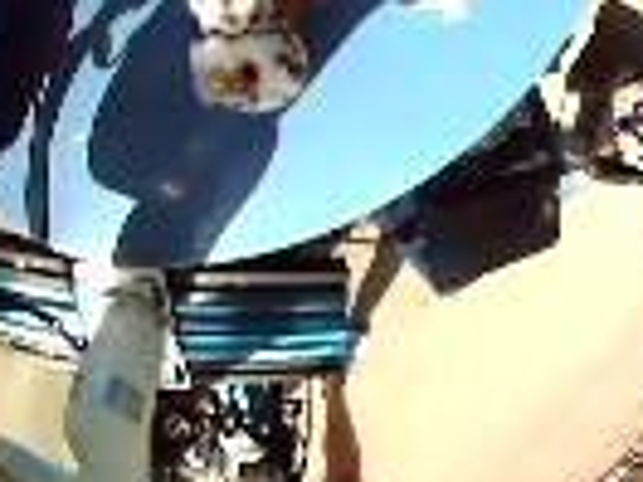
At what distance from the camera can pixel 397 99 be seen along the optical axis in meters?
0.364

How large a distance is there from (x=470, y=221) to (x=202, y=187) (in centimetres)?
55.1

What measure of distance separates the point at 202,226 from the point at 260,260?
107 millimetres

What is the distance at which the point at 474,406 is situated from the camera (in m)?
1.866

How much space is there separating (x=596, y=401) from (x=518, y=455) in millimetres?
714

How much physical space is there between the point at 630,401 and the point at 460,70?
11.502ft

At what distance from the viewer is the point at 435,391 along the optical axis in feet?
5.719

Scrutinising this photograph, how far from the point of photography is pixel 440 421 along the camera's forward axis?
1866 millimetres

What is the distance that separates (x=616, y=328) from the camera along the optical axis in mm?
1840

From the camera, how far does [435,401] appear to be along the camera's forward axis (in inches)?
69.91

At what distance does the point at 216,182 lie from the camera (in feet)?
1.293

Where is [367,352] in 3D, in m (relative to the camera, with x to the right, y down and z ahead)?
(0.164, 0.453, 1.560)

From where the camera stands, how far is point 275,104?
30.6 cm

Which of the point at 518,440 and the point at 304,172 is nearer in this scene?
the point at 304,172

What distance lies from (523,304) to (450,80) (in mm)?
1531

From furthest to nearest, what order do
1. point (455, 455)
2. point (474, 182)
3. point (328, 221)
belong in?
point (455, 455) > point (474, 182) > point (328, 221)

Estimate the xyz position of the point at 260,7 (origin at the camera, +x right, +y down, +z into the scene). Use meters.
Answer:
(-0.060, -0.164, 0.256)

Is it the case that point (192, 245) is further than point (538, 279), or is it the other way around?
point (538, 279)

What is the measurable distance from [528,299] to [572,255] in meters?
0.304

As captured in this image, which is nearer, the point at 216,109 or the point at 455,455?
the point at 216,109

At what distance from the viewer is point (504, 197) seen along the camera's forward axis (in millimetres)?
723

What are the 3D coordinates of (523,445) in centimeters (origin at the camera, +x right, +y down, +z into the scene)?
(117.9, 149.2, 220.4)

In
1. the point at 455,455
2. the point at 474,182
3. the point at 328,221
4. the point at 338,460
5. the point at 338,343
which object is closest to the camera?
the point at 328,221
